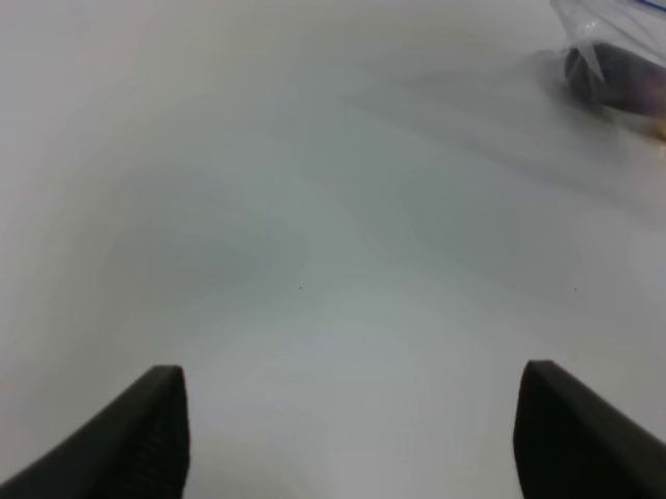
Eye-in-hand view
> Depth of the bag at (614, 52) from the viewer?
About 0.446 metres.
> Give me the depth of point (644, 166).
About 0.400 metres.
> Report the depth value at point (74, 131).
About 0.396 metres.
